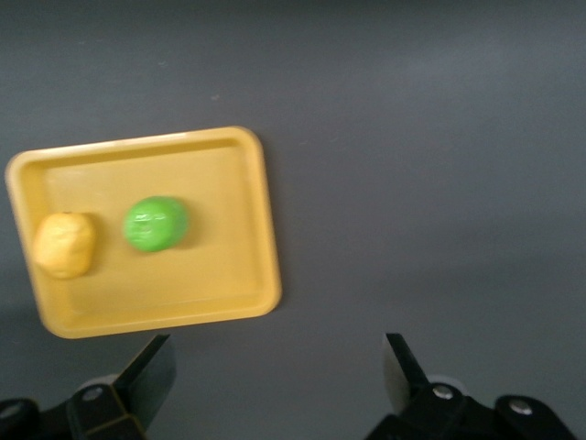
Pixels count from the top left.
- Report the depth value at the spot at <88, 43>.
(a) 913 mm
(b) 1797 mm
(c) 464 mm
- (c)
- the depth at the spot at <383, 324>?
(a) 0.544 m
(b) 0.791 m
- (a)
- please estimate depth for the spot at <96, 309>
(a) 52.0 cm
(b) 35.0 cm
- (a)
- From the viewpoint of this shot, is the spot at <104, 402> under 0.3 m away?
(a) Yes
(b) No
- (a)
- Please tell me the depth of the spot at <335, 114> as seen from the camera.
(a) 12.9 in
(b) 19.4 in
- (b)
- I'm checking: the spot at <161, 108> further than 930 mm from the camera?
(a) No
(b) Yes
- (a)
